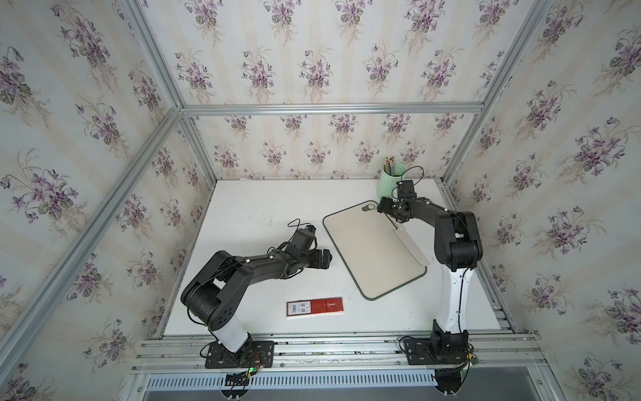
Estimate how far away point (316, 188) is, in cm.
122.9
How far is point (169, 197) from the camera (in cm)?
93.2
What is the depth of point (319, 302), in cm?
83.0
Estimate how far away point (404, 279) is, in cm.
89.7
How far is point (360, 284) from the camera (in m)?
0.885
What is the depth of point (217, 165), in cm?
120.5
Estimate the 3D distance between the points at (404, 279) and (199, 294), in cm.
69.6
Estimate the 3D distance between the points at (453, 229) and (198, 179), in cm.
106.0
